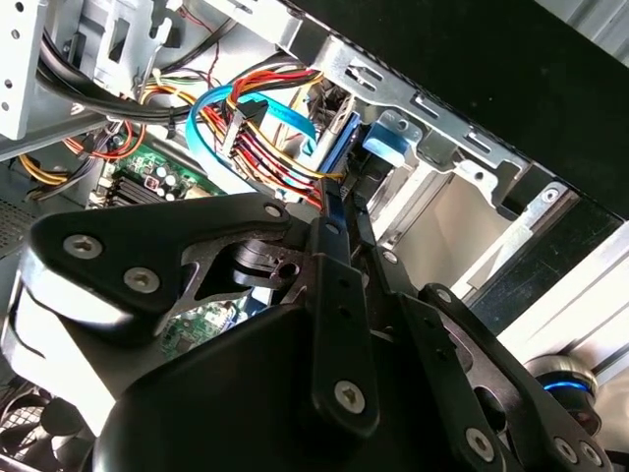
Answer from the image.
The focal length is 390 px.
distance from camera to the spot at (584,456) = 8.1 cm
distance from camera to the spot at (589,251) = 14.0 cm
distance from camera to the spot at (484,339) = 10.7 cm
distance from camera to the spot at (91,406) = 6.5 cm
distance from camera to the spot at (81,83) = 21.3 cm
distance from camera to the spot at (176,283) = 7.4 cm
